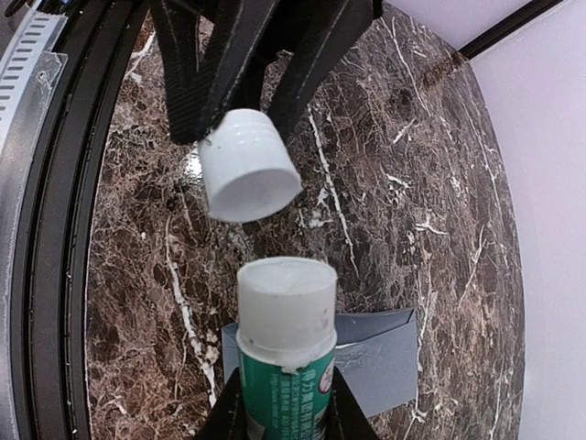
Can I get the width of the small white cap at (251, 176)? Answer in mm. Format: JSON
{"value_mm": 21}
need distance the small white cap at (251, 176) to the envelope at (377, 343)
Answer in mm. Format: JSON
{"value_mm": 271}
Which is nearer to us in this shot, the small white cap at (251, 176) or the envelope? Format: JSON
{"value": "small white cap"}
